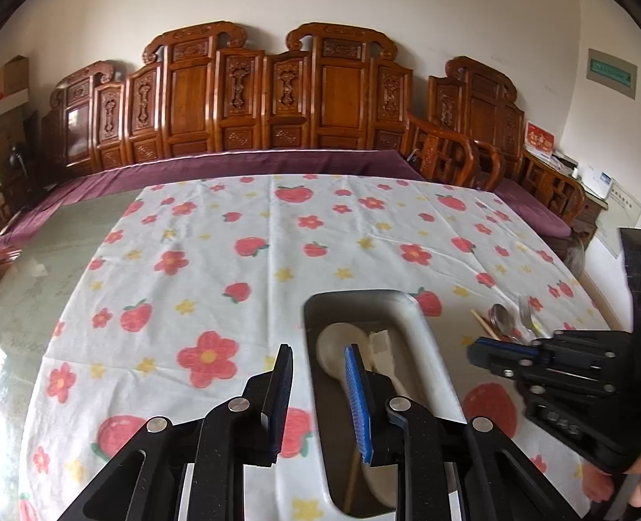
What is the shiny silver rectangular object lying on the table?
It is a metal tray with utensils in it.
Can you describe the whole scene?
A table covered with a strawberry and flower print cloth holds a metal tray of utensils, with more spoons lying to its right. Black gripper parts reach in from the bottom and the right side. Behind the table is a carved wooden seat with purple cushions, set against a pale wall.
Which is nearer to the camera, would you say: the metal tray located at (427,333) or pixel (326,479)?
Pixel (326,479).
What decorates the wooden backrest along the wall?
It has ornate carved panels with raised scrollwork.
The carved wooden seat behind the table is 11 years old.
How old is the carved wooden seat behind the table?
11 years old
